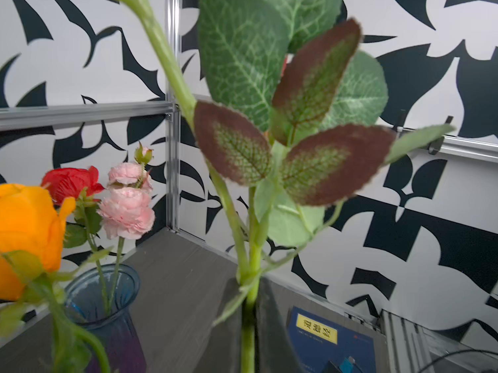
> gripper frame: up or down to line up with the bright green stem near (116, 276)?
down
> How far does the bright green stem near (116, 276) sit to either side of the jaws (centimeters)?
20cm to the left
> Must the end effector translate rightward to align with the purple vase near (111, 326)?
no
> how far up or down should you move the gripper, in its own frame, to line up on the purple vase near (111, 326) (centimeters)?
24cm down
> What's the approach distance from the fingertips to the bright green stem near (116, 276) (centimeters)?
about 18cm
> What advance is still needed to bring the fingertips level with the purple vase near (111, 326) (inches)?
about 5in
